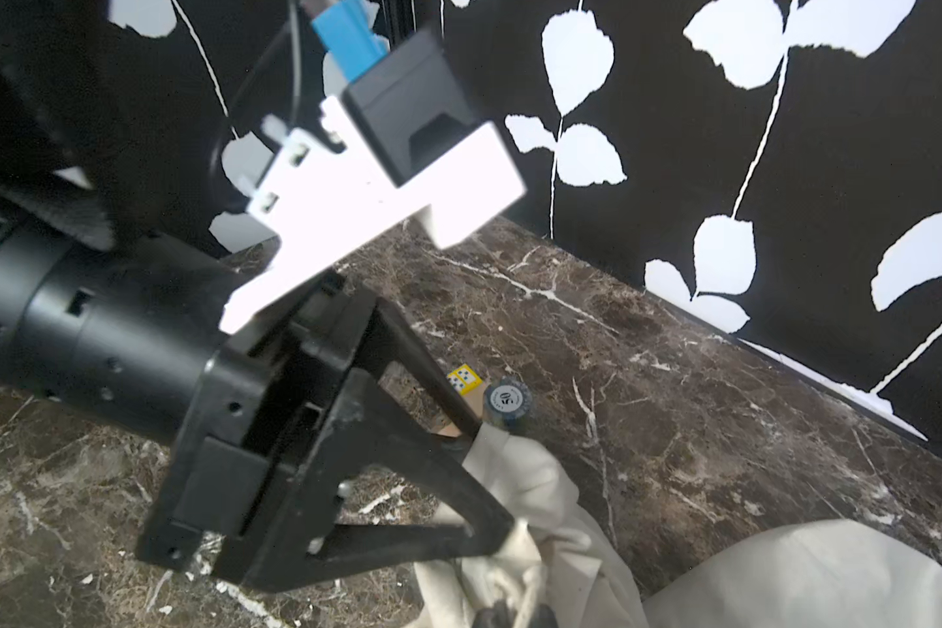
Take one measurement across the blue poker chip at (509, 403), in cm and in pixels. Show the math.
Actual span ≈ 3.9 cm
Edge pixels: (484, 395), (530, 411)
Span in the image = √((530 − 484)² + (411 − 395)²) = 49 px
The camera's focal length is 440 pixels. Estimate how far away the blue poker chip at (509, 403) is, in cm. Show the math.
Distance = focal length × actual span ÷ span in the image = 440 × 3.9 ÷ 49 = 35.0 cm
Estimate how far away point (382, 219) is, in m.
0.11
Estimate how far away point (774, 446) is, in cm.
41.1
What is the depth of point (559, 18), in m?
0.49
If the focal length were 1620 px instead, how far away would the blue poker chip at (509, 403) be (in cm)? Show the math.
Distance = focal length × actual span ÷ span in the image = 1620 × 3.9 ÷ 49 = 128.9 cm
